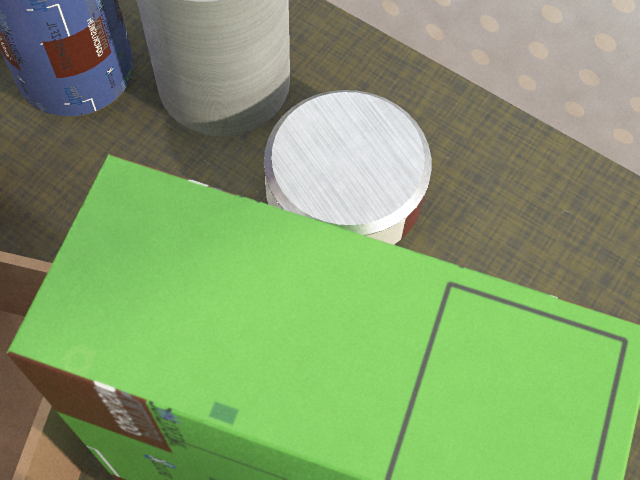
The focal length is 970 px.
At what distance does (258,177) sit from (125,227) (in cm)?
25.4

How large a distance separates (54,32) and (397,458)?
30.8cm

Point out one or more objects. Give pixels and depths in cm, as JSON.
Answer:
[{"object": "can", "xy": [349, 164], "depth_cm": 48.6}]

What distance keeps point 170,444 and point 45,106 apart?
29.0 cm

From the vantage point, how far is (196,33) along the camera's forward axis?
45.0 centimetres

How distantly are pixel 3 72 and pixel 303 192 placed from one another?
19.7cm

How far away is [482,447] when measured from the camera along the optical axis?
0.246 meters

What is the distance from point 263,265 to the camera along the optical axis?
0.872 ft

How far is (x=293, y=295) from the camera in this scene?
0.262 metres

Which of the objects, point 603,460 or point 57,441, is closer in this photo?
point 603,460

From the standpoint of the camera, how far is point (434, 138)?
0.534 m

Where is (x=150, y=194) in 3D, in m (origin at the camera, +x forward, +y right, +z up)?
(0.275, -0.048, 0.013)

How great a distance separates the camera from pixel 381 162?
48.6cm

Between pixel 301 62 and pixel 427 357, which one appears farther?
pixel 301 62

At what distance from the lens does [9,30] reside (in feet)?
1.529

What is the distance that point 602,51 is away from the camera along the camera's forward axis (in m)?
0.733

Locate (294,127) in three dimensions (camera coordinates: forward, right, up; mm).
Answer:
(494, -13, 57)

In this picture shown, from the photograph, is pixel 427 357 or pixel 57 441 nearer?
pixel 427 357
